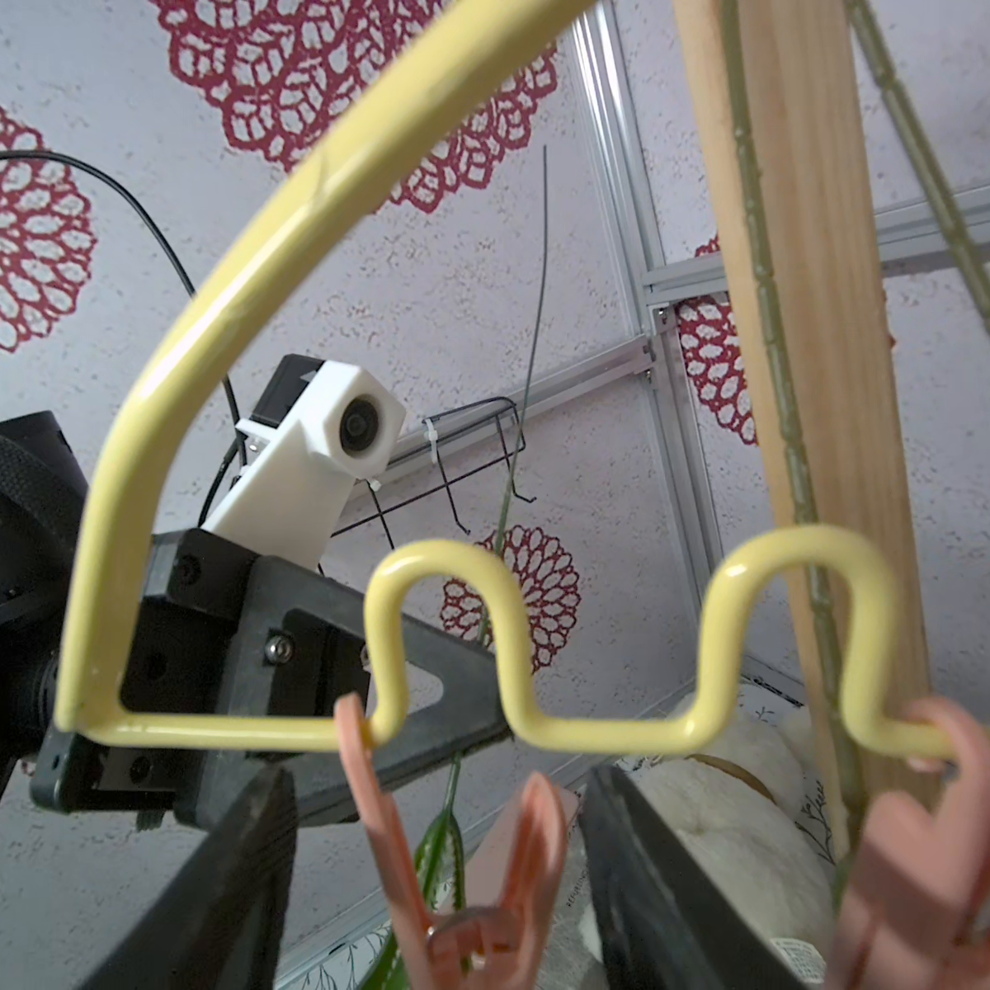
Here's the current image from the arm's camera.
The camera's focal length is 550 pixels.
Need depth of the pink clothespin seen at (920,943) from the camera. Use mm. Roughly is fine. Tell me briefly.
Somewhere near 86 mm.
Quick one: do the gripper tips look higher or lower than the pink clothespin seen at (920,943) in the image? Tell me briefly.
In the image, the gripper tips appear higher than the pink clothespin seen at (920,943).
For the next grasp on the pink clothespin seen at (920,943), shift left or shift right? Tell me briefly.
Right, that's it.
